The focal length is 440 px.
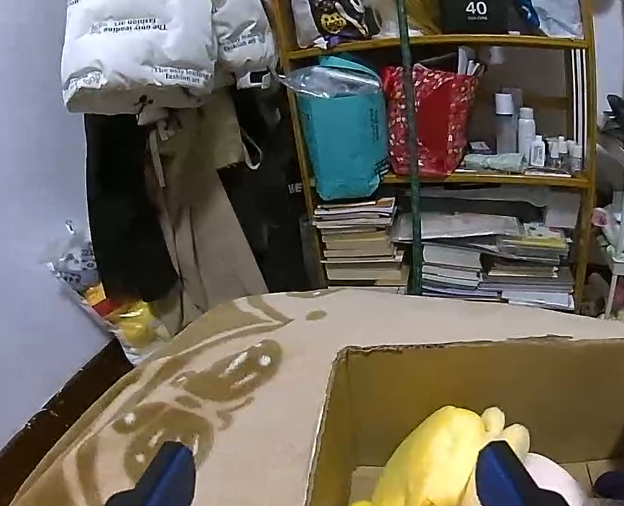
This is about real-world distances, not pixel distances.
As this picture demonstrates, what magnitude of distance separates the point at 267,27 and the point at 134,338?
820 millimetres

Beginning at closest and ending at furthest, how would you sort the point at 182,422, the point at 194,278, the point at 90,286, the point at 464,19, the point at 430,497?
the point at 430,497
the point at 182,422
the point at 464,19
the point at 90,286
the point at 194,278

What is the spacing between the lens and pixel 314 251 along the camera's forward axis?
1.146m

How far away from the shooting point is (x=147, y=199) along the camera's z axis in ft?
3.180

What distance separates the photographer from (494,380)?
221 millimetres

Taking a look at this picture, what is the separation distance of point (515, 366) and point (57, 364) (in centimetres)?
116.4

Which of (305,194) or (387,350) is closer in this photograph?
(387,350)

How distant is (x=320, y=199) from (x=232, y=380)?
704 mm

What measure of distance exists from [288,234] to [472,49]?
65.2 centimetres

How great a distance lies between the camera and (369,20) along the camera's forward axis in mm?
933

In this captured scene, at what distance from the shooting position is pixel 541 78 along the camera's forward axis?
3.324 feet

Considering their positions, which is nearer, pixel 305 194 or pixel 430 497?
pixel 430 497

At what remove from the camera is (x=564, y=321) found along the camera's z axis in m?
0.429

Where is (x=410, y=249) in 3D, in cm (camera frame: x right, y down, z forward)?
(24.2, -1.2, 107.9)

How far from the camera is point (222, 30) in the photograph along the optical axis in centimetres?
81.6

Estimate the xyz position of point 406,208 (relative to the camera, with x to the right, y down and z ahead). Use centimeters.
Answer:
(22.3, -11.0, 104.5)

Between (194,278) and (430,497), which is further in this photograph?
(194,278)

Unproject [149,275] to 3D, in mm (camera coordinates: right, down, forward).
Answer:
(-388, 43, 1015)

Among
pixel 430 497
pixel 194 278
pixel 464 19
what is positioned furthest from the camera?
pixel 194 278

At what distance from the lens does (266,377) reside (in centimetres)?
42.4

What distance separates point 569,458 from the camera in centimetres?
23.8

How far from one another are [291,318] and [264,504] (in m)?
0.263

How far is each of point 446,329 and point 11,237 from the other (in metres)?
1.003
